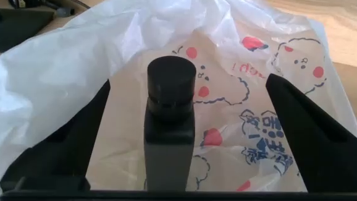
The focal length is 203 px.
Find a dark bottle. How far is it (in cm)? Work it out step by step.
Position in the image: (170, 132)
Endpoints: (144, 123), (194, 124)
Span in the image = √((194 - 144)² + (124 - 123)²) = 50 px
Actual span ≈ 3.2 cm
Distance from the camera = focal length × actual span / span in the image = 203 × 3.2 / 50 = 13.0 cm
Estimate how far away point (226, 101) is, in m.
0.267
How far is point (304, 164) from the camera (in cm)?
8.7
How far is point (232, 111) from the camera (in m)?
0.256
